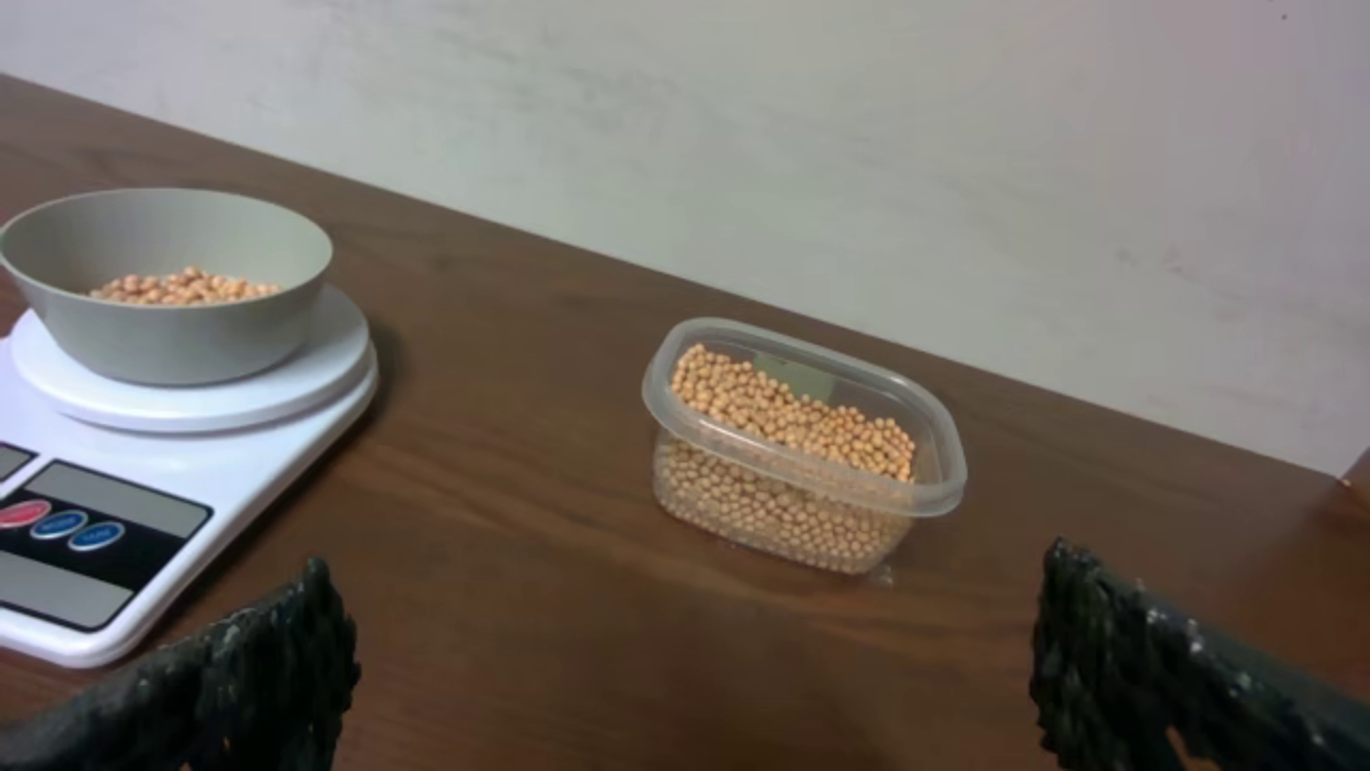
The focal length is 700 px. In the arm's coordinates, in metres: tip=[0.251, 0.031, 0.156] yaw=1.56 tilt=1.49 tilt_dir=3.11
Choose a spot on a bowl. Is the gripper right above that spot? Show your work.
Bowl: at (97, 236)
Spot straight below the gripper: below the image
Gap right in the image ≈ -0.256 m
Gap up in the image ≈ 0.240 m
Image right, in the arm's axes = (cos(yaw), sin(yaw)) = (cos(1.56), sin(1.56)) = (0.011, 1.000)
Image up, in the arm's axes = (-sin(yaw), cos(yaw)) = (-1.000, 0.011)
Move = gap right × image right + gap up × image up = -0.256 × (0.011, 1.000) + 0.240 × (-1.000, 0.011) = (-0.243, -0.253) m
New position = tip + move = (0.251, 0.031) + (-0.243, -0.253) = (0.008, -0.222) m
Distance to move = √((-0.243)² + (-0.253)²) = 0.351 m
Lined up (within 0.02 m)? 0.351 ≥ 0.02, so no
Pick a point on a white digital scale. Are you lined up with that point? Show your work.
White digital scale: at (144, 470)
Spot straight below the gripper: below the image
Gap right in the image ≈ -0.185 m
Gap up in the image ≈ 0.152 m
Image right, in the arm's axes = (cos(yaw), sin(yaw)) = (cos(1.56), sin(1.56)) = (0.011, 1.000)
Image up, in the arm's axes = (-sin(yaw), cos(yaw)) = (-1.000, 0.011)
Move = gap right × image right + gap up × image up = -0.185 × (0.011, 1.000) + 0.152 × (-1.000, 0.011) = (-0.154, -0.183) m
New position = tip + move = (0.251, 0.031) + (-0.154, -0.183) = (0.097, -0.152) m
Distance to move = √((-0.154)² + (-0.183)²) = 0.239 m
Lined up (within 0.02 m)? 0.239 ≥ 0.02, so no
